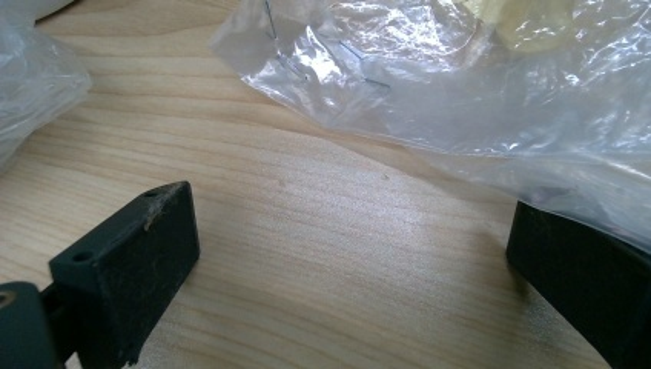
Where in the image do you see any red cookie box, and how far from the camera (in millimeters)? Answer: Not in this picture.
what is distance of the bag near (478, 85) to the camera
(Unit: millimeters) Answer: 121 mm.
